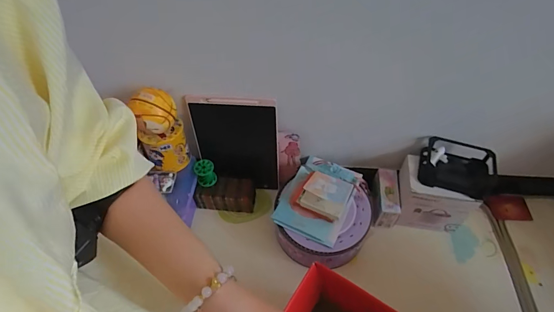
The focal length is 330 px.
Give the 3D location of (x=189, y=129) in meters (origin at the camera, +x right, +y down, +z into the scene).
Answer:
(-0.196, -0.060, 0.746)

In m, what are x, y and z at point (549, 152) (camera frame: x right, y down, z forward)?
(0.585, -0.008, 0.711)

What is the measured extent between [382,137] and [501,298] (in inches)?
15.74

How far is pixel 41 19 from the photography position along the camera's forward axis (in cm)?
19.3

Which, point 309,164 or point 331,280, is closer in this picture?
point 331,280

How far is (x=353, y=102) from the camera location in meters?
0.684

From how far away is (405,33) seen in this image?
1.812ft

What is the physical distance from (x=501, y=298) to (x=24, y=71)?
82.9cm

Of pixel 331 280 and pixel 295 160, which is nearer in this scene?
pixel 331 280

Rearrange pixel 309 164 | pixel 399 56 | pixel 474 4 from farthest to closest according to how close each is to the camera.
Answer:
1. pixel 309 164
2. pixel 399 56
3. pixel 474 4

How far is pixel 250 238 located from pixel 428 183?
41.0 centimetres

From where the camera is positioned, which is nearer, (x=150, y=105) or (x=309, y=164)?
(x=150, y=105)

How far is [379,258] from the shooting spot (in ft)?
2.513

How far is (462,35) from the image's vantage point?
0.559 m

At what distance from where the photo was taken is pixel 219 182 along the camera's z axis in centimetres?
80.4

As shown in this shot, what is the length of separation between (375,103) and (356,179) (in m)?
0.168

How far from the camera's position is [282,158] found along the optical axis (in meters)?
0.779

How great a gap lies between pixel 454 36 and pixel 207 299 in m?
0.561

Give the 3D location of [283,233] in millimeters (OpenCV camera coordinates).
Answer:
(13, 161, 687)

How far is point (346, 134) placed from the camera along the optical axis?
2.473ft

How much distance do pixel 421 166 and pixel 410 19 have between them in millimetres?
308

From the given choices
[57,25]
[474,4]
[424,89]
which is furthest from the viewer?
[424,89]

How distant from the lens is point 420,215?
0.725 m
